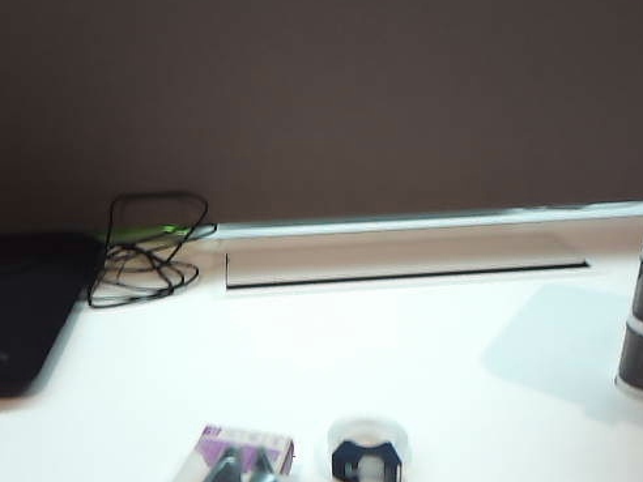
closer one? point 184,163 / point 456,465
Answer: point 456,465
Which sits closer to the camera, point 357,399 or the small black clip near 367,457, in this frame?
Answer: small black clip near 367,457
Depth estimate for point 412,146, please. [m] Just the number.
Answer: 0.669
